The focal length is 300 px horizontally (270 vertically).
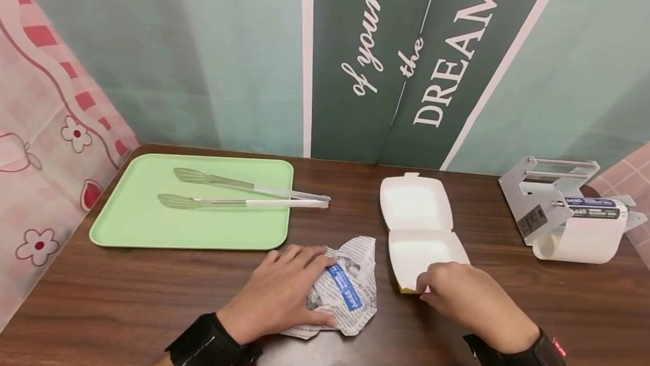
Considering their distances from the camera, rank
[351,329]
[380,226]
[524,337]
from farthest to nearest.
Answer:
[380,226] → [351,329] → [524,337]

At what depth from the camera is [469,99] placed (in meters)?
0.520

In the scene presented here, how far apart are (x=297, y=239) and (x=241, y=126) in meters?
0.271

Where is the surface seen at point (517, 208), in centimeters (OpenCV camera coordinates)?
(37.4, 5.5, 56.6)

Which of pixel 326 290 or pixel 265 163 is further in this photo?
pixel 265 163

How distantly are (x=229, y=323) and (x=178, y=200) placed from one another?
0.912 ft

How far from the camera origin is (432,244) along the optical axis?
486mm

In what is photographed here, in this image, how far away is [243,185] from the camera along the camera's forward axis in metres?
0.562

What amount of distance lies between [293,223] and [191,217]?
0.168 m

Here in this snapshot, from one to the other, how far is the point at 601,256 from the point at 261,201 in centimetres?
58.2

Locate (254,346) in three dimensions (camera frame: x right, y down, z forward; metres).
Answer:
(-0.087, 0.224, 0.368)

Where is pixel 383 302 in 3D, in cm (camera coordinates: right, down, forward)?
(9.0, 20.5, 45.2)

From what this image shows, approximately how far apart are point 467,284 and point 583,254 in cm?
30.2

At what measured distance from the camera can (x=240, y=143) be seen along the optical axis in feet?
2.122

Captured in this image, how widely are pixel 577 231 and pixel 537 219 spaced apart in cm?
6.3

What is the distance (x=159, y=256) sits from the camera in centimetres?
48.0

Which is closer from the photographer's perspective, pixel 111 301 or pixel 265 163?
pixel 111 301

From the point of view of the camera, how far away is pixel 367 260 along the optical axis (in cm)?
46.2

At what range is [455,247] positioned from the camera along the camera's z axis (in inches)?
19.15

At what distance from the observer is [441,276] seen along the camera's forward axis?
1.139 ft

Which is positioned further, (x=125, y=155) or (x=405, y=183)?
(x=125, y=155)

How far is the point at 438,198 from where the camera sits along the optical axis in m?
0.548

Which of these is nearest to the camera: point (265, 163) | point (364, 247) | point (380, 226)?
point (364, 247)
